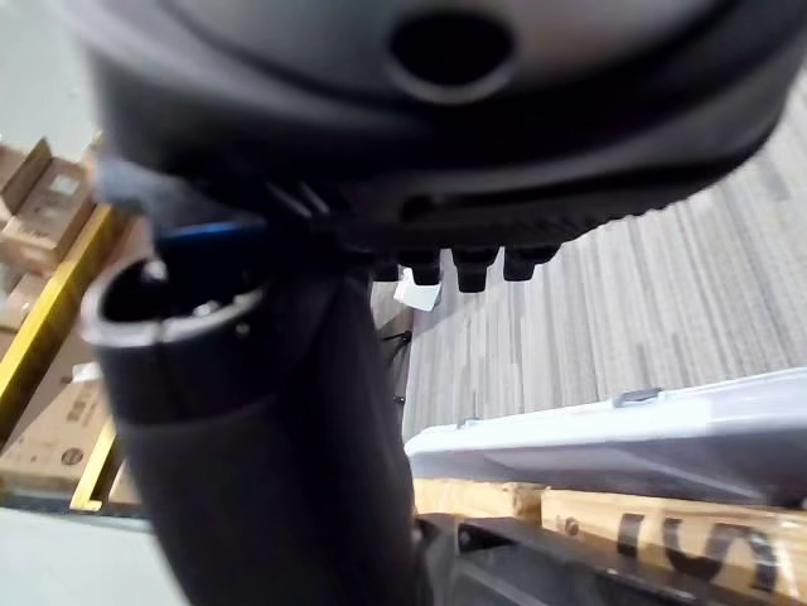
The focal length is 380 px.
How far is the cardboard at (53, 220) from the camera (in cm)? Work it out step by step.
Actual size ~ 15.2 cm
Endpoints: (25, 200), (75, 236)
Apparent size = sqrt((75 - 25)**2 + (236 - 200)**2) = 62 px
Distance = focal length * actual size / apparent size = 380 * 15.2 / 62 = 93.2 cm
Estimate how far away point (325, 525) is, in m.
0.065
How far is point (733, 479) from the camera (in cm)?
15.8
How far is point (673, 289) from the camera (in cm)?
70.0
